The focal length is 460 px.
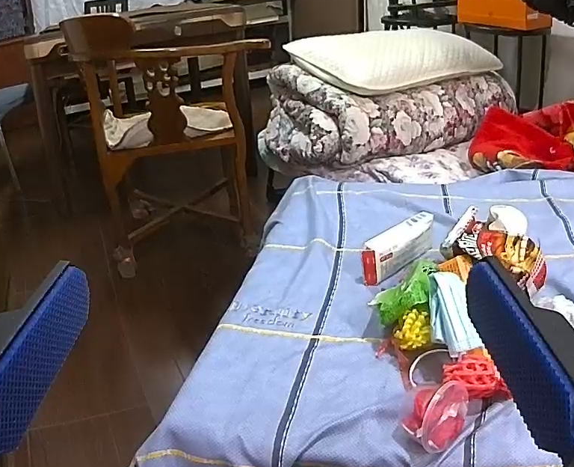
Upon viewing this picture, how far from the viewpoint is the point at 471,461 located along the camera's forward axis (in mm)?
299

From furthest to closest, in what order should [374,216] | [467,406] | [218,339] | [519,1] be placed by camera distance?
[519,1] > [374,216] > [218,339] > [467,406]

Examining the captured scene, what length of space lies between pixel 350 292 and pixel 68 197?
1634 millimetres

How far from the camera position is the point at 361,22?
2623 millimetres

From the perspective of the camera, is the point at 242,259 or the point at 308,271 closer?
the point at 308,271

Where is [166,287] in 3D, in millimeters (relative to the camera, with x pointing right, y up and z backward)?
(-359, -172, -1355)

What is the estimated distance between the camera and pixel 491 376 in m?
0.328

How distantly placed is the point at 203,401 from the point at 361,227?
326mm

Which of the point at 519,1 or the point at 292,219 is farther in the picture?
the point at 519,1

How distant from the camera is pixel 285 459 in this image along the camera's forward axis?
0.326 meters

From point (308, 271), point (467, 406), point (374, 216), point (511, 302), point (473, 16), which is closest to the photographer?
point (511, 302)

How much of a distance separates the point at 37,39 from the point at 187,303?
109.7 cm

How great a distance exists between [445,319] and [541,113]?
1.079m

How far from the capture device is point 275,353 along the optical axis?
1.390 feet

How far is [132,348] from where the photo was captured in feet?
3.725

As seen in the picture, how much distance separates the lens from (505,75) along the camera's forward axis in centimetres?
172.1

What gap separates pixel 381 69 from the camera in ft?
4.069

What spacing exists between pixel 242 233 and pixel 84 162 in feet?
4.011

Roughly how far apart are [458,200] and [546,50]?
1403 mm

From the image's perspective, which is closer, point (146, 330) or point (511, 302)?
point (511, 302)

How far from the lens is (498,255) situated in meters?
0.393

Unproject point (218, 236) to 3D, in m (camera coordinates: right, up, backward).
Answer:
(-0.234, -0.014, -1.580)

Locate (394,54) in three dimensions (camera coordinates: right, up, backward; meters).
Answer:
(0.329, 0.530, -1.288)
